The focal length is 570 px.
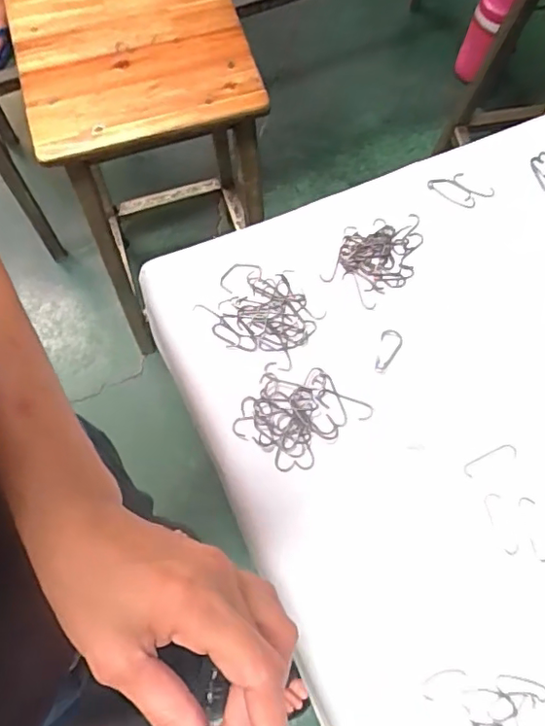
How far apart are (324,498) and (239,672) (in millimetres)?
206

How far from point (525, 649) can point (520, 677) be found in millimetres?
18

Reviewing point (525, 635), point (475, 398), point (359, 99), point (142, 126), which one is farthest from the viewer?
point (359, 99)

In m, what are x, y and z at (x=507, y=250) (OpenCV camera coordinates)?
(0.197, -0.094, 0.487)

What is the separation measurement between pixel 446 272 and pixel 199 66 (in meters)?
0.484

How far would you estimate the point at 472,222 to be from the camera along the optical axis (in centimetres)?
49.8

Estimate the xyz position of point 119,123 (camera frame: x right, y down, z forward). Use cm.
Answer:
(-19.4, -30.2, 72.6)

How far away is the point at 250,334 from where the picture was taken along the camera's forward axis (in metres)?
0.448

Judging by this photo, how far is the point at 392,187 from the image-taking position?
0.497m

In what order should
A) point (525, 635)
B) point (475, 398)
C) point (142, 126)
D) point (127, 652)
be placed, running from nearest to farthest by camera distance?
point (127, 652) → point (525, 635) → point (475, 398) → point (142, 126)

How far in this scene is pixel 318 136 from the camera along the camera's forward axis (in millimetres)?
1526

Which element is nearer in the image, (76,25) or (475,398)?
(475,398)

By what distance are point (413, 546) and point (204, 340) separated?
21.6 cm

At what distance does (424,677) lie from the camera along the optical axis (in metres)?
0.369

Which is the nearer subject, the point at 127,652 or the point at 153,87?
the point at 127,652

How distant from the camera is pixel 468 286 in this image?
473 millimetres

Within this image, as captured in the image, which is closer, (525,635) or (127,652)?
(127,652)

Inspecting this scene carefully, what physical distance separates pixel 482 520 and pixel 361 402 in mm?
119

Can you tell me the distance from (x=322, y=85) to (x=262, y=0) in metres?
0.383

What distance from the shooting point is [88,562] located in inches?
9.06

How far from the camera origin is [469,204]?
503 millimetres

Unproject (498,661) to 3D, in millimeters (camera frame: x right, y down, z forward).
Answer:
(149, 197, 374)

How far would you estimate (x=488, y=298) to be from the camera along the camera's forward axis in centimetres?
46.8
